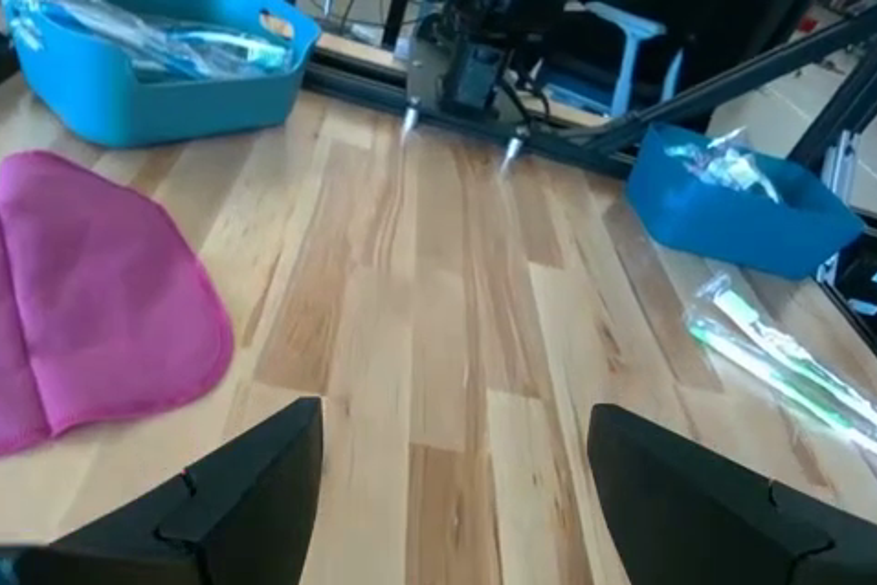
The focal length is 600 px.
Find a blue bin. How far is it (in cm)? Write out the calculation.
Position in the image: (714, 220)
Endpoints: (632, 174), (848, 241)
Size in the image = sqrt((848 - 632)**2 + (241 - 174)**2) = 226 px
Real size ~ 19.7 cm
Depth = focal length * real size / size in the image = 600 * 19.7 / 226 = 52.3 cm
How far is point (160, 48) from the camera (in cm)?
41.7
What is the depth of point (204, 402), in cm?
28.1
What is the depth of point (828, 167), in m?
0.595
